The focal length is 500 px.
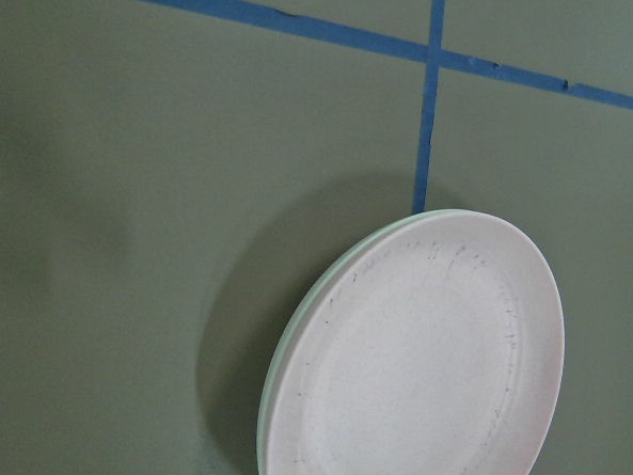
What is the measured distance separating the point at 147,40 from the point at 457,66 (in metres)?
0.179

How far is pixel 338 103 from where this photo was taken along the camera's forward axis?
0.263 meters

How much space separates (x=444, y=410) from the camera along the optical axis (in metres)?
0.322

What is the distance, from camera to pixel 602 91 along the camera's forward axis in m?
0.369

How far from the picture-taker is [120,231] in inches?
8.68

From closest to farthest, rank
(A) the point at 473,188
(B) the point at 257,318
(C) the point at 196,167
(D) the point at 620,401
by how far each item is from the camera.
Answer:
(C) the point at 196,167 → (B) the point at 257,318 → (A) the point at 473,188 → (D) the point at 620,401

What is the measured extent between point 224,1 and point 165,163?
79mm

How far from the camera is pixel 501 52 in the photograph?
1.027 ft

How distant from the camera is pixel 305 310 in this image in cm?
24.1

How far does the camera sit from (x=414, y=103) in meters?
0.287

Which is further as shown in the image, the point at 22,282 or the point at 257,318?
the point at 257,318

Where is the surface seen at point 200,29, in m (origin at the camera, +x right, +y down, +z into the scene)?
(-0.052, -0.093, 0.223)

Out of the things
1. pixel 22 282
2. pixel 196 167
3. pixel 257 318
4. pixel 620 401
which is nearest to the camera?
pixel 22 282

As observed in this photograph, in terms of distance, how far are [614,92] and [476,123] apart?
0.477 ft

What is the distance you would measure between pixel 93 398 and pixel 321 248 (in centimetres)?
13.3

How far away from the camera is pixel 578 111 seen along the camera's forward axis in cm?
35.9

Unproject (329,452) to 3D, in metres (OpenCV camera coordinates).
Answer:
(0.007, 0.122, 0.282)

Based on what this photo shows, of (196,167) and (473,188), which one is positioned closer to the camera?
(196,167)

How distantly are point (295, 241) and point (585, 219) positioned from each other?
0.251m

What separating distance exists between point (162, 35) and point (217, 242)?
0.315 feet

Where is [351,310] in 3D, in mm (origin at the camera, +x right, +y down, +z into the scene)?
(19, 40, 270)

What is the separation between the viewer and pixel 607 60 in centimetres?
36.6

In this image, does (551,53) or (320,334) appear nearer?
(320,334)
